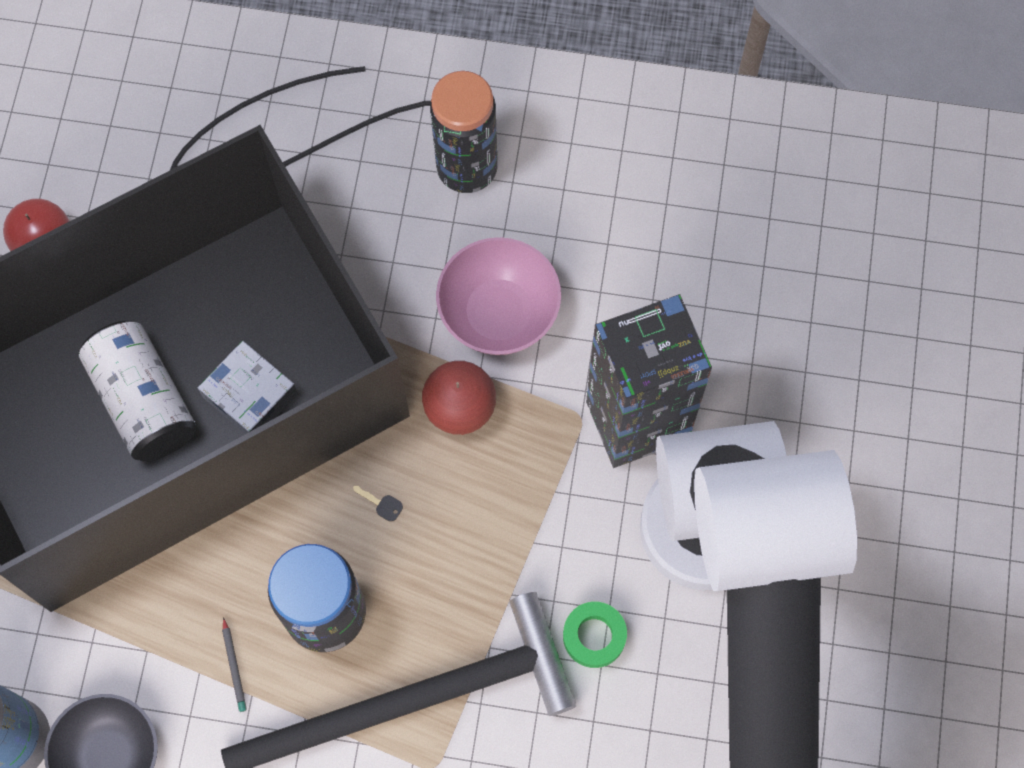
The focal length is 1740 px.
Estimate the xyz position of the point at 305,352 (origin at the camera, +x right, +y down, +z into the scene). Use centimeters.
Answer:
(-20.0, -3.1, 168.4)

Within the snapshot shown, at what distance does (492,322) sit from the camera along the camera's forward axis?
5.559ft

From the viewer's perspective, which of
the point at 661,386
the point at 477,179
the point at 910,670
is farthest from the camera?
the point at 477,179

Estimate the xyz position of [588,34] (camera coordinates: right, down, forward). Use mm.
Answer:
(124, -564, 2802)

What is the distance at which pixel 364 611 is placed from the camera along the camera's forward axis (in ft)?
5.20

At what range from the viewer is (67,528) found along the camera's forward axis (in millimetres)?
1630

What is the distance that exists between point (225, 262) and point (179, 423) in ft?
0.64

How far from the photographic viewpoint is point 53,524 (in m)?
1.63

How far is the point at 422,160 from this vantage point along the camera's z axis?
175.4 cm

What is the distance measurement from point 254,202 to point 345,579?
0.42m

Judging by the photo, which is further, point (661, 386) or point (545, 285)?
point (545, 285)

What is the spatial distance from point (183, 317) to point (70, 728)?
406 millimetres

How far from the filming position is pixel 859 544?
1.63 meters

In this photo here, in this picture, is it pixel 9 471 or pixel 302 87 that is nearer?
pixel 9 471

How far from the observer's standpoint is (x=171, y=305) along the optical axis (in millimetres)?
1700

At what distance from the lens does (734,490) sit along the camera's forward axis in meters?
1.22

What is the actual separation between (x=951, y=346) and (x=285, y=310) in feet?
2.13
